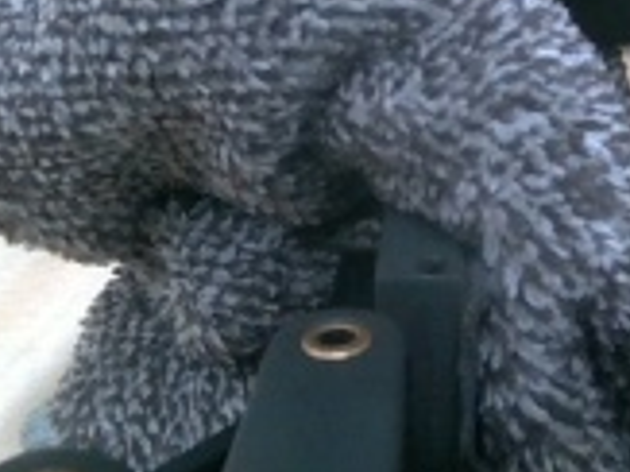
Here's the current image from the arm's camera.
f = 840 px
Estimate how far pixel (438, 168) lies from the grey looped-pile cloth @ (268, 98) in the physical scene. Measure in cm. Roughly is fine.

I'd say 2 cm.

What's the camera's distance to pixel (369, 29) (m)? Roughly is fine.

0.08 m or so.

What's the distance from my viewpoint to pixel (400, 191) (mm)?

It's roughly 87 mm from the lens.

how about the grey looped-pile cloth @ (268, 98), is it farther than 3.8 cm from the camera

Yes

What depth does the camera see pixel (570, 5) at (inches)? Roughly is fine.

It's 3 in away.

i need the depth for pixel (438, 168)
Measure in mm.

Close to 82 mm.

